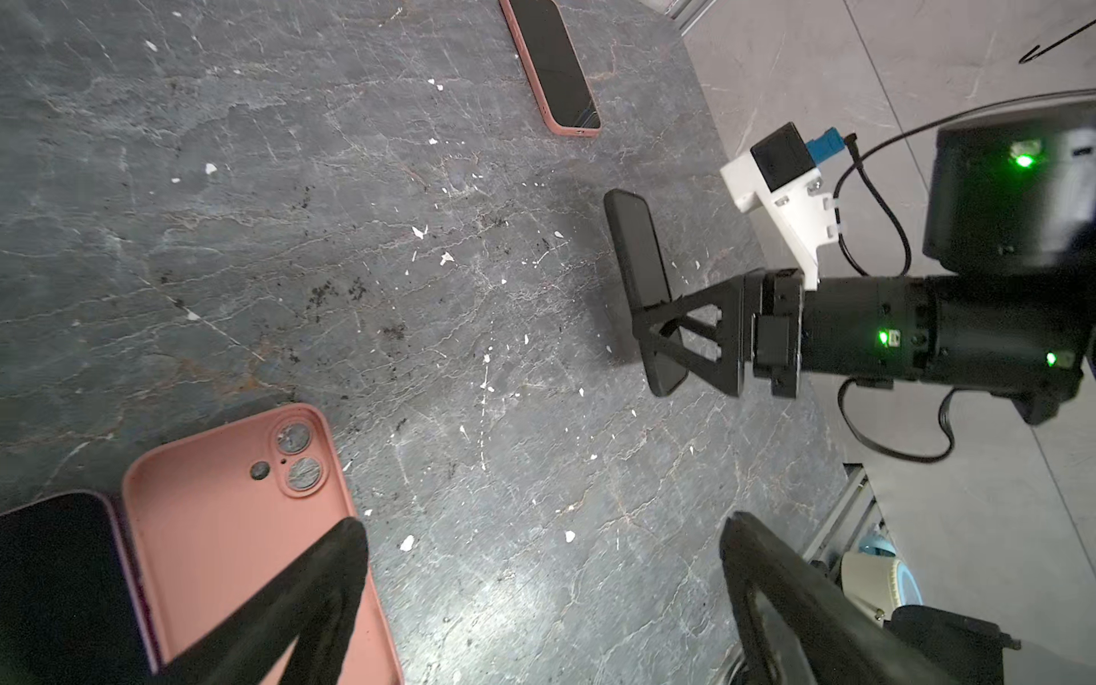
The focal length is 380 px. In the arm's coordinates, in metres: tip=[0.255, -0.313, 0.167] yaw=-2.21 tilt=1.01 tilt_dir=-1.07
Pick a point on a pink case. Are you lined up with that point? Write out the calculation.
Pink case: at (222, 529)
Going straight down, the gripper lands at: (394, 522)
Gap right in the image ~ -0.074 m
Gap up in the image ~ -0.001 m
Image right, in the arm's axes = (cos(yaw), sin(yaw)) = (cos(-2.21), sin(-2.21)) = (-0.597, -0.803)
Image up, in the arm's axes = (-sin(yaw), cos(yaw)) = (0.803, -0.597)
Move = gap right * image right + gap up * image up = -0.074 * (-0.597, -0.803) + (-0.001) * (0.803, -0.597) = (0.043, 0.060) m
Target = tip + move = (0.255, -0.313) + (0.043, 0.060) = (0.298, -0.253) m
Length of the move = sqrt(0.043**2 + 0.060**2) = 0.074 m
Lined up (within 0.02 m)? 0.074 >= 0.02, so no
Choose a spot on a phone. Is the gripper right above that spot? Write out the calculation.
Phone: at (542, 63)
Going straight down, the gripper lands at: (394, 522)
Gap right in the image ~ 0.076 m
Gap up in the image ~ 0.382 m
Image right, in the arm's axes = (cos(yaw), sin(yaw)) = (cos(-2.21), sin(-2.21)) = (-0.597, -0.803)
Image up, in the arm's axes = (-sin(yaw), cos(yaw)) = (0.803, -0.597)
Move = gap right * image right + gap up * image up = 0.076 * (-0.597, -0.803) + 0.382 * (0.803, -0.597) = (0.261, -0.289) m
Target = tip + move = (0.255, -0.313) + (0.261, -0.289) = (0.516, -0.602) m
Length of the move = sqrt(0.261**2 + (-0.289)**2) = 0.389 m
Lined up (within 0.02 m)? 0.389 >= 0.02, so no
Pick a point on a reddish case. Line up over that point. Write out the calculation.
Reddish case: at (557, 129)
Going straight down, the gripper lands at: (394, 522)
Gap right in the image ~ 0.100 m
Gap up in the image ~ 0.320 m
Image right, in the arm's axes = (cos(yaw), sin(yaw)) = (cos(-2.21), sin(-2.21)) = (-0.597, -0.803)
Image up, in the arm's axes = (-sin(yaw), cos(yaw)) = (0.803, -0.597)
Move = gap right * image right + gap up * image up = 0.100 * (-0.597, -0.803) + 0.320 * (0.803, -0.597) = (0.197, -0.271) m
Target = tip + move = (0.255, -0.313) + (0.197, -0.271) = (0.452, -0.584) m
Length of the move = sqrt(0.197**2 + (-0.271)**2) = 0.335 m
Lined up to begin with (within 0.02 m)? 0.335 >= 0.02, so no
